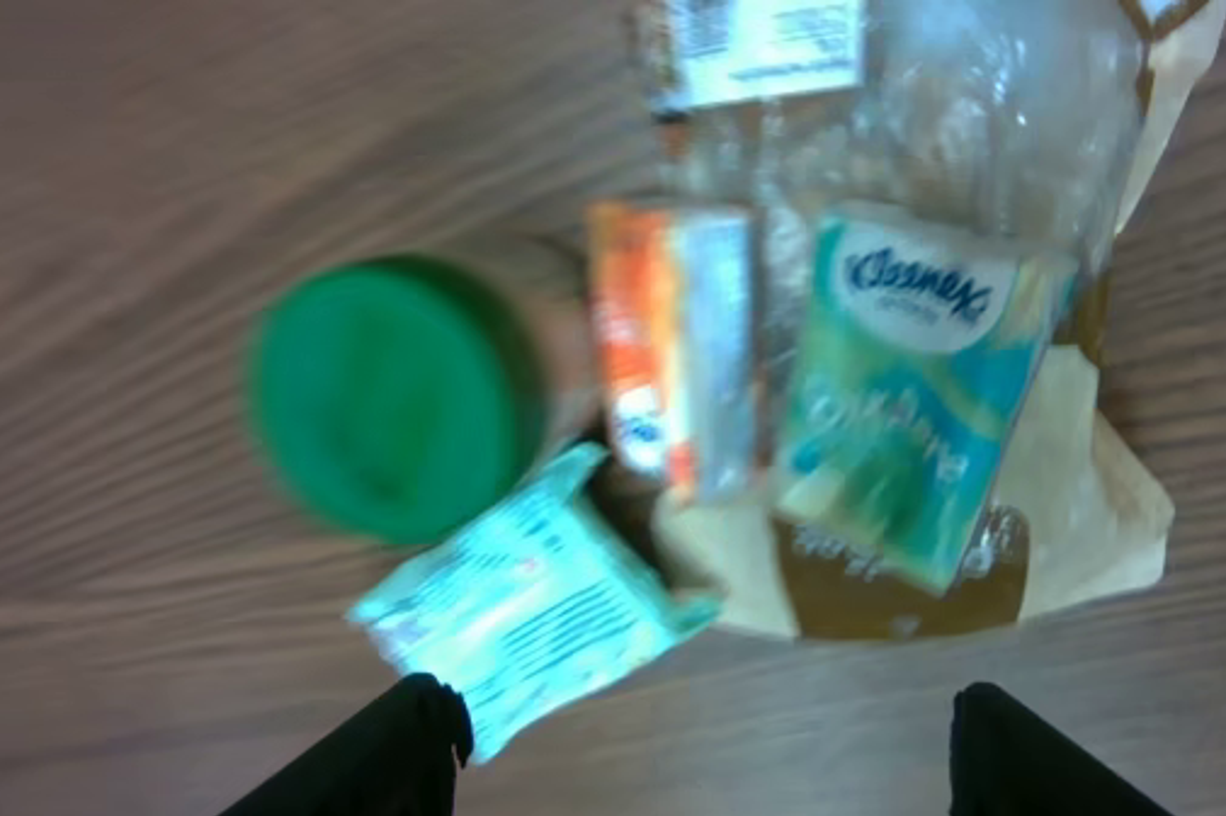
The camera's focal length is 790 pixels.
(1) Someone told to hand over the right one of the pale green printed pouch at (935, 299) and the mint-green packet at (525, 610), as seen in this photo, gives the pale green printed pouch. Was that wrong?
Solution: no
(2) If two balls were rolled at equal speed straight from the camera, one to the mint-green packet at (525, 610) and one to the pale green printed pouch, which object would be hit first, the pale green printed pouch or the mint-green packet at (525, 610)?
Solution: the pale green printed pouch
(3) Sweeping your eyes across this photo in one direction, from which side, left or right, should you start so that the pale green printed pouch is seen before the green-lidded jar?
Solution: right
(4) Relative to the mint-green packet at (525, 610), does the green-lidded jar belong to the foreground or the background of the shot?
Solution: the foreground
